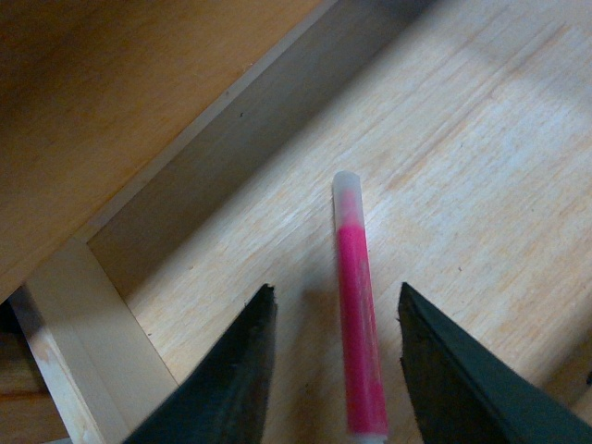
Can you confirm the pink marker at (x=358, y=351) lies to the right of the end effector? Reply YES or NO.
YES.
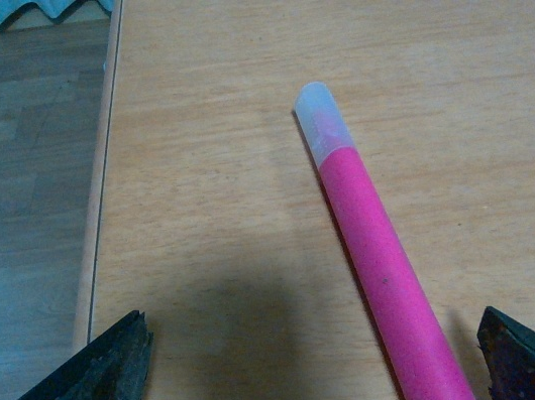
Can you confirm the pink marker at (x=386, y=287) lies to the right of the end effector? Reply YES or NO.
YES.
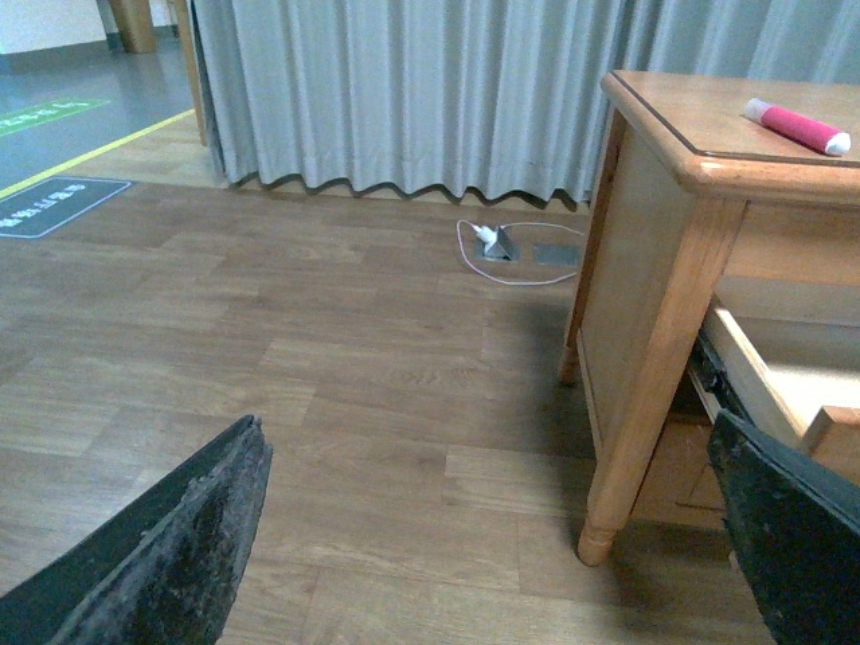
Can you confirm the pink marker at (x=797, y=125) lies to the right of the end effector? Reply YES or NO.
YES.
